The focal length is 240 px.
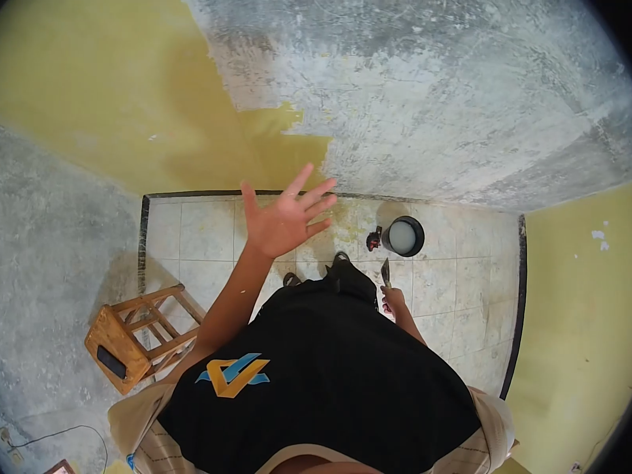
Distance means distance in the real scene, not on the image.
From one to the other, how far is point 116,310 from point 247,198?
2.874ft

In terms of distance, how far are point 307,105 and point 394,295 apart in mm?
612

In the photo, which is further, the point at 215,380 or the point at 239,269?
the point at 239,269

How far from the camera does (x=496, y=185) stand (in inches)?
42.15

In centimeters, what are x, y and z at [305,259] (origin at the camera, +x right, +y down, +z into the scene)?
(-6.3, 13.5, 147.8)

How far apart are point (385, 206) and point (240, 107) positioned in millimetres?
1192

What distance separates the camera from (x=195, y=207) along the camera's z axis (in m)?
1.469

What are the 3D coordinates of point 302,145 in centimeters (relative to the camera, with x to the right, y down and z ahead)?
(-4.4, -34.0, 85.5)

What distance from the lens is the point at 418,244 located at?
136.3cm

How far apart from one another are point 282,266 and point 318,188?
1.127 metres

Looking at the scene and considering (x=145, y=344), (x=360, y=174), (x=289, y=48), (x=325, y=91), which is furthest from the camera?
(x=145, y=344)

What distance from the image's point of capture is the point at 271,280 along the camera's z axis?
1447 mm

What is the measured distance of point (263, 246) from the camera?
0.424 meters

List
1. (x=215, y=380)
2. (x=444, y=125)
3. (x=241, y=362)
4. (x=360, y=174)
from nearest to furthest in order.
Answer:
(x=215, y=380) → (x=241, y=362) → (x=444, y=125) → (x=360, y=174)

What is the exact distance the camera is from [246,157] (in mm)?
921

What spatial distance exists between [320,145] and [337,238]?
30.44 inches

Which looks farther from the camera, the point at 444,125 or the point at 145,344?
the point at 145,344

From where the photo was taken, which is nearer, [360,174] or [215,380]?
[215,380]

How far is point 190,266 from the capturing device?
1.448 metres

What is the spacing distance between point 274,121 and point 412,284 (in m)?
1.327

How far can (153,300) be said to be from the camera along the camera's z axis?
1.078m

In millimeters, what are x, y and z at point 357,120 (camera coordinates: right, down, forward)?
(133, -351, 670)

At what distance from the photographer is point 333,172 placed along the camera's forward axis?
3.632 ft
